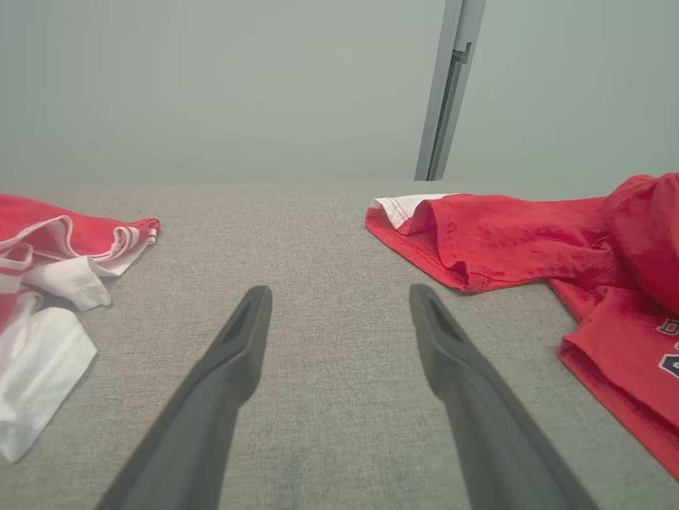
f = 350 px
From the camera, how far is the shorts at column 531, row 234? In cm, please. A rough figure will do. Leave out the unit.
27
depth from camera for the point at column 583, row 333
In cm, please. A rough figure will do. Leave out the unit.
20
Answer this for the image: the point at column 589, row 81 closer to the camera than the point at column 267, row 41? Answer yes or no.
No
